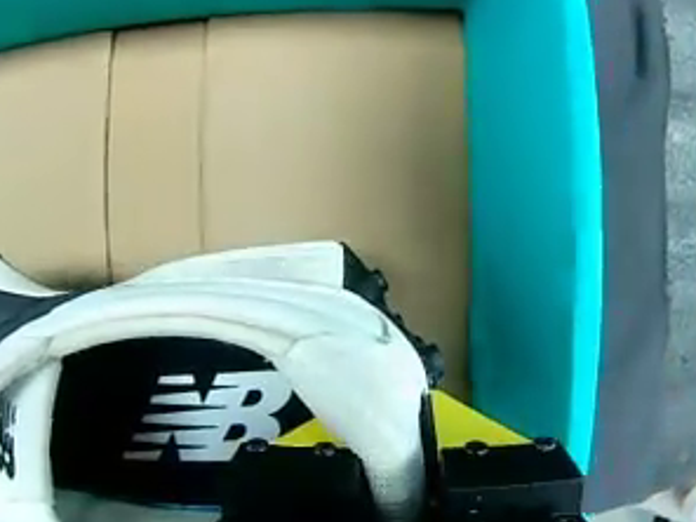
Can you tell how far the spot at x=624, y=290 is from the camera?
0.27 m, roughly.
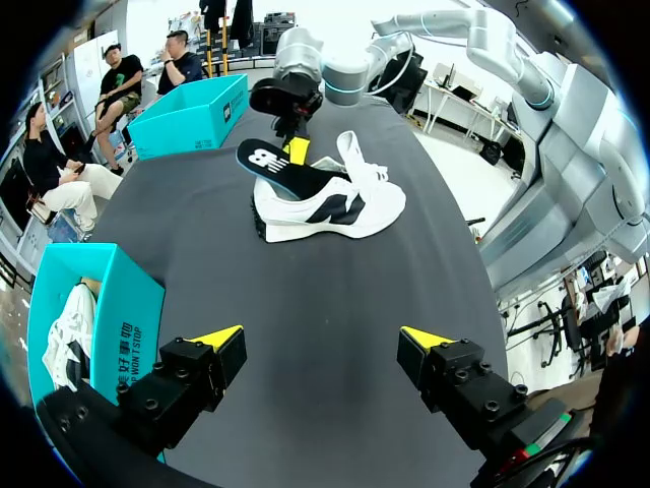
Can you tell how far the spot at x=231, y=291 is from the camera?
0.31 m, roughly.
